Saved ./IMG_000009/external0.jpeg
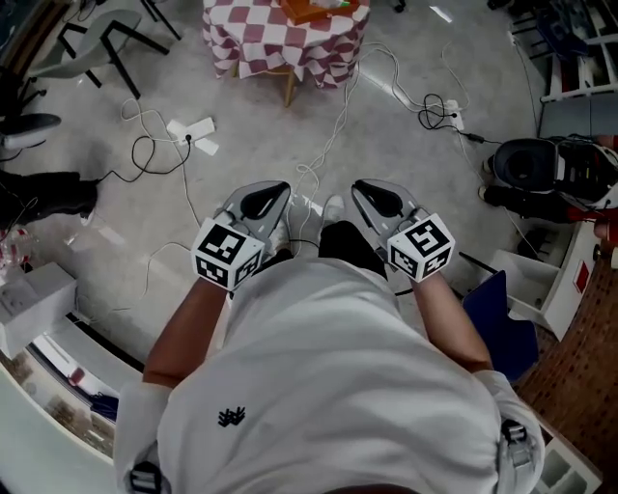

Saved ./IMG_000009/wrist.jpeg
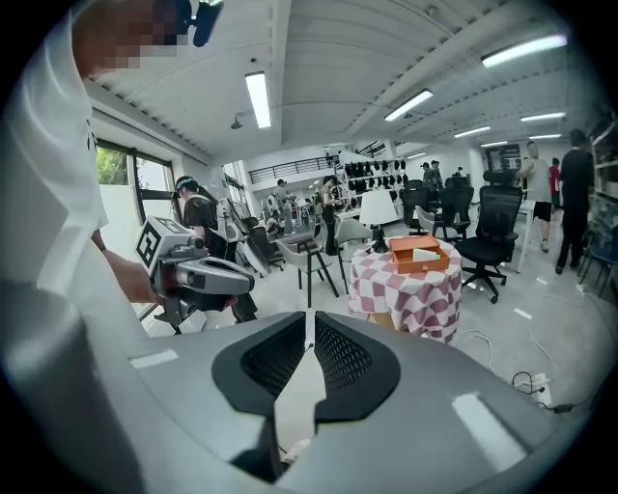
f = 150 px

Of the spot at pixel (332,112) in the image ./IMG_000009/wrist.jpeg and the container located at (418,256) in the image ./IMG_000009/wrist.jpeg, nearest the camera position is the container located at (418,256) in the image ./IMG_000009/wrist.jpeg.
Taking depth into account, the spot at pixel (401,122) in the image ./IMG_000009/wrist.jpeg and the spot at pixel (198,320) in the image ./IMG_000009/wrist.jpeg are 6.0 meters apart.
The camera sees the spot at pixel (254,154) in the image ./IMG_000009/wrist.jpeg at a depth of 3.2 meters.
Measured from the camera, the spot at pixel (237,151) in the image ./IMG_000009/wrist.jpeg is 3.2 meters away.
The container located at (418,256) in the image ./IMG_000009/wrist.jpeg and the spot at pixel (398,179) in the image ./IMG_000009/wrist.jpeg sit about 4.1 meters from each other.
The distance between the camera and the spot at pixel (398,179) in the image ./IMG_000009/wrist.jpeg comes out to 3.6 meters.
